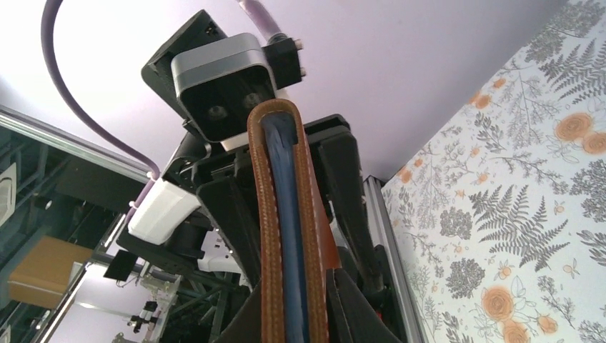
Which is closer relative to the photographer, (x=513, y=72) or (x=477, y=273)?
(x=477, y=273)

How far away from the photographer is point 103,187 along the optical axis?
845mm

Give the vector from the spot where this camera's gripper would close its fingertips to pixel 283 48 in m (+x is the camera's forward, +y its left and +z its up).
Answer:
(0.042, 0.011, 0.090)

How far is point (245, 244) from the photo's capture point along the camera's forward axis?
0.15 meters

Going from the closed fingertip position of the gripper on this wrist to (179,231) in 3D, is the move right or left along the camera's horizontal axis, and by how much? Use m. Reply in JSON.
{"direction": "left", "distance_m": 0.185}

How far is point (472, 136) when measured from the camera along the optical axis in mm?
548

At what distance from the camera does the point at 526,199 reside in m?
0.41

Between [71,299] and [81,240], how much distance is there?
1.30 metres

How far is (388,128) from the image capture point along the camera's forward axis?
70.0cm

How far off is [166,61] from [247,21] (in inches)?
15.96

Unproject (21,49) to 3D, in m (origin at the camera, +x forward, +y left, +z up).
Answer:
(0.591, 0.550, 0.242)

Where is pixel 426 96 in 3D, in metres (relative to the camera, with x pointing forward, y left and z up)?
(0.648, -0.260, 0.166)

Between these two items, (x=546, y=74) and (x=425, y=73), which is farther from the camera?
(x=425, y=73)

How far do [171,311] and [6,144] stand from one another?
2.60m

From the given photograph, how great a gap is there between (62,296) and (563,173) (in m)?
4.54

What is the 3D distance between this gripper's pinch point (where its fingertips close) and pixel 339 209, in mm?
59

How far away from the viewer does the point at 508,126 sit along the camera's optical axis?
1.604 ft

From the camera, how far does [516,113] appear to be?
48.5 cm

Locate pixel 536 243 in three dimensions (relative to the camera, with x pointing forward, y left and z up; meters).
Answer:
(0.380, -0.290, -0.086)

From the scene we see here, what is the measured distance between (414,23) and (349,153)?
0.51 meters

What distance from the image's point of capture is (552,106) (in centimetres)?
43.7

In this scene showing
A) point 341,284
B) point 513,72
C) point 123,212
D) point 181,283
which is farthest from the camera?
point 181,283

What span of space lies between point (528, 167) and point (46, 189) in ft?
17.89

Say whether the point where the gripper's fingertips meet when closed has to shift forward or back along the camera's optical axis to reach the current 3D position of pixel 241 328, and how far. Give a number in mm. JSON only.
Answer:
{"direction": "back", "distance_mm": 37}

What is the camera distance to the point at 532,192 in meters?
0.41

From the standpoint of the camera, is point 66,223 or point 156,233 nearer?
point 156,233

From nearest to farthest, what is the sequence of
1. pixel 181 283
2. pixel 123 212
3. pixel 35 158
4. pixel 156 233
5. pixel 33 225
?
pixel 156 233, pixel 123 212, pixel 181 283, pixel 35 158, pixel 33 225
